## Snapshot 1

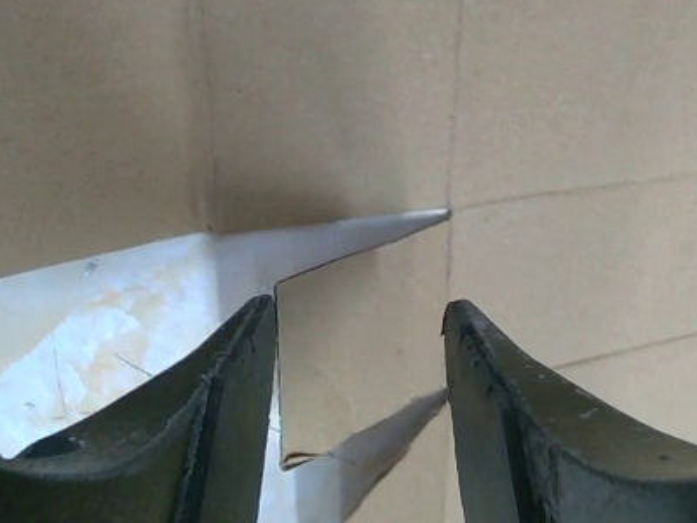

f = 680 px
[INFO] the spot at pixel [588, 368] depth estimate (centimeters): 22.8
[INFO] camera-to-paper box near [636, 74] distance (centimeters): 18.5
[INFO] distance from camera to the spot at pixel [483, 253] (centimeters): 19.3
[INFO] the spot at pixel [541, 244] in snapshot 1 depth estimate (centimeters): 19.9
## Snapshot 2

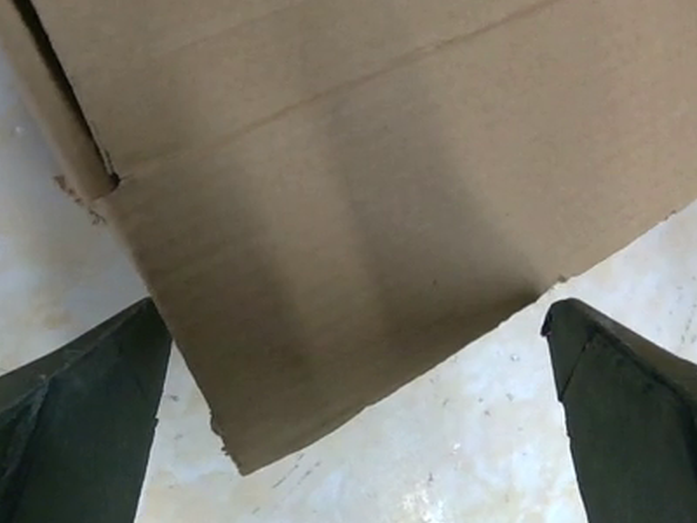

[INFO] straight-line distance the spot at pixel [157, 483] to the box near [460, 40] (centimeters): 14.6
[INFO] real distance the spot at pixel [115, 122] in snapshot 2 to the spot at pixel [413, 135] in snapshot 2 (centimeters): 5.5
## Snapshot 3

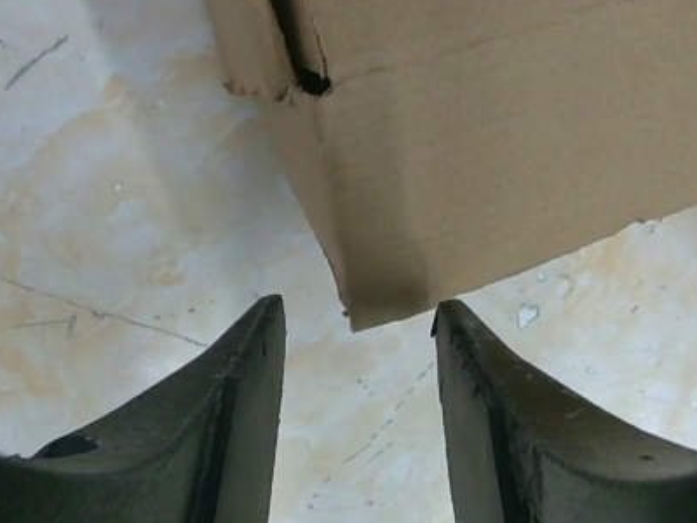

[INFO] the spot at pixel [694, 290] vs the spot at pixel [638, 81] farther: spot at pixel [694, 290]
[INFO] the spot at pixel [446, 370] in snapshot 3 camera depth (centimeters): 12.9
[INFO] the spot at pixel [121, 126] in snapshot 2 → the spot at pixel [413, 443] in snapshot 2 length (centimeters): 16.3
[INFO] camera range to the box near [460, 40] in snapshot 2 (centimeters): 13.5
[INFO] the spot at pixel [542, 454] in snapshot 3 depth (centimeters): 7.0
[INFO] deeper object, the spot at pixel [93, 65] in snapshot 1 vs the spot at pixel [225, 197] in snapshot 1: spot at pixel [225, 197] in snapshot 1
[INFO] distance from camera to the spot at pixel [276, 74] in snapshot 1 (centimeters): 15.2
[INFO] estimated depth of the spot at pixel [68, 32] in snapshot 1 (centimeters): 13.4
